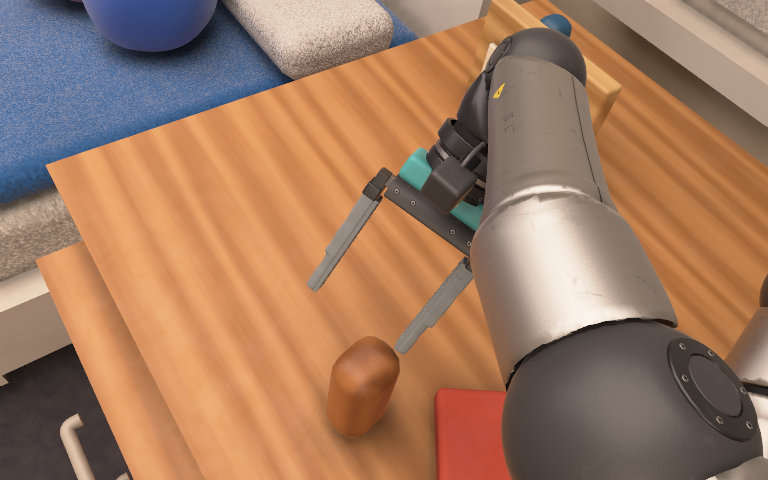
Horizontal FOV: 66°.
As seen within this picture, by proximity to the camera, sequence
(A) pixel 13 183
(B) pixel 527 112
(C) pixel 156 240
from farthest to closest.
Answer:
(A) pixel 13 183 → (C) pixel 156 240 → (B) pixel 527 112

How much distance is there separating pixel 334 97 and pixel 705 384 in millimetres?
767

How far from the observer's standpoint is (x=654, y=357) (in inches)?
7.81

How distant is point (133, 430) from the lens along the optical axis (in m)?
0.654

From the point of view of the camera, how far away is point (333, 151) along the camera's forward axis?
32.61 inches

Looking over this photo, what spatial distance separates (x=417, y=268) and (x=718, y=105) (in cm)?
129.8

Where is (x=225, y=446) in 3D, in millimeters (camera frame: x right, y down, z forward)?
(-154, 200, 578)

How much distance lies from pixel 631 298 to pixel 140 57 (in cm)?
138.3

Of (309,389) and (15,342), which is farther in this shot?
(15,342)

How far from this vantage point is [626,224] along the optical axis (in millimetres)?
257

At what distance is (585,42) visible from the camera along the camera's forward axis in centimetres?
105.8

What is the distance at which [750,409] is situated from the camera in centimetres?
20.1

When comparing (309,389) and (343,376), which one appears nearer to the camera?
(343,376)

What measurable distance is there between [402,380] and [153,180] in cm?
40.6

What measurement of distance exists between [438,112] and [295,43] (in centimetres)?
52.3

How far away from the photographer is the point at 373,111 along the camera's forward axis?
886 millimetres

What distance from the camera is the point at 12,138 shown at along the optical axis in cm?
117.7

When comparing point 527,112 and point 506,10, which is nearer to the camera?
point 527,112

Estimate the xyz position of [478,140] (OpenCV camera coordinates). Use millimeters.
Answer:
(66, -69, 416)

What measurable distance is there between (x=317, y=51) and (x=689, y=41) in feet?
2.962

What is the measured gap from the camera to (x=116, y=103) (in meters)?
1.267

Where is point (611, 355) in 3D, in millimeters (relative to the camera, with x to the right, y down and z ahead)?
(77, 39, 202)

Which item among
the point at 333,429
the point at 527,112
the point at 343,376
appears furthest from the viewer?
the point at 333,429
